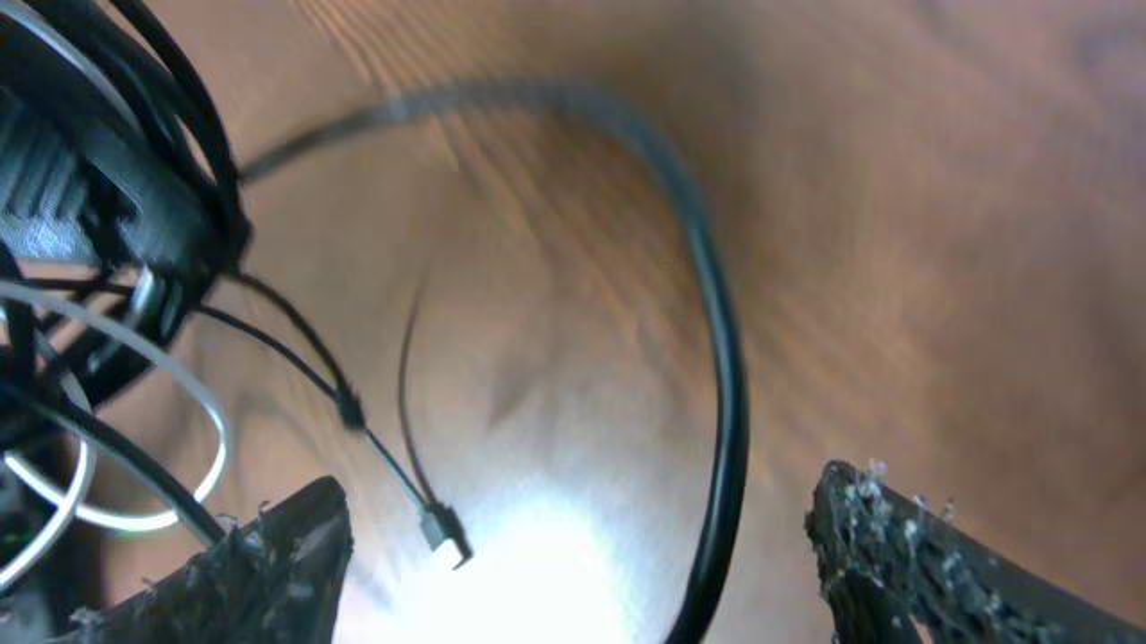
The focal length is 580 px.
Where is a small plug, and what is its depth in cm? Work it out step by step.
Location: (443, 533)
Edges: (432, 506), (457, 567)
Size in pixels = √((457 − 432)² + (567 − 506)²) = 66 px
Real size ≈ 3.5 cm
Distance from the camera = focal length × real size ÷ size in pixels = 580 × 3.5 ÷ 66 = 30.8 cm
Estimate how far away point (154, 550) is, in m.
0.39
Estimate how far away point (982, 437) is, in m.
0.23
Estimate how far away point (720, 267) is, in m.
0.29
